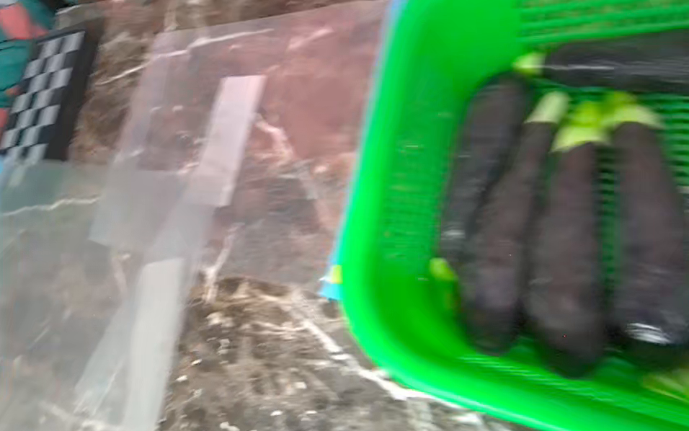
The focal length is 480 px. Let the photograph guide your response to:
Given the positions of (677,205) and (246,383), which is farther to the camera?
(246,383)

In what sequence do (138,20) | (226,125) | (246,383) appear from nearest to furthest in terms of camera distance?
(246,383) < (226,125) < (138,20)

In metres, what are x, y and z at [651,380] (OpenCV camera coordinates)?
(0.152, 0.079, 0.307)

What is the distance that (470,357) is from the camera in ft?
1.07

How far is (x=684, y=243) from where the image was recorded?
1.017 feet

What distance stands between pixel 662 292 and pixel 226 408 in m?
0.30

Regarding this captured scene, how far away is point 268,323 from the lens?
1.367 feet

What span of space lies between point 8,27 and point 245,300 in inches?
24.85

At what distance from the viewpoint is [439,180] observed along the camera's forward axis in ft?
1.23

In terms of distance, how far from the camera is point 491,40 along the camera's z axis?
14.76 inches

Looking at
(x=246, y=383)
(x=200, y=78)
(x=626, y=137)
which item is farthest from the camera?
(x=200, y=78)

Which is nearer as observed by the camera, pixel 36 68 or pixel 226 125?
pixel 226 125

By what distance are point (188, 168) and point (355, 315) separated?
29.1cm

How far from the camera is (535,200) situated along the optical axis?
34.9 centimetres

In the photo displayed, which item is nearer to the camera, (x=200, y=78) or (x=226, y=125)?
(x=226, y=125)

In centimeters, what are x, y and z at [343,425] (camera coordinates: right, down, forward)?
(-0.6, 14.3, 37.1)

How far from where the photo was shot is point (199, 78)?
1.758 ft

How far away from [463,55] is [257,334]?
25.8cm

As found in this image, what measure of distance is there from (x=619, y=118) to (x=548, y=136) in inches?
1.44

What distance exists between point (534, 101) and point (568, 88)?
27 millimetres

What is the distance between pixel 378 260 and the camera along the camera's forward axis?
31.2 centimetres

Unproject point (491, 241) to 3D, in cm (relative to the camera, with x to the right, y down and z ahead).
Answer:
(8.6, 1.5, 34.0)

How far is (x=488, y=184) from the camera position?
35.9cm
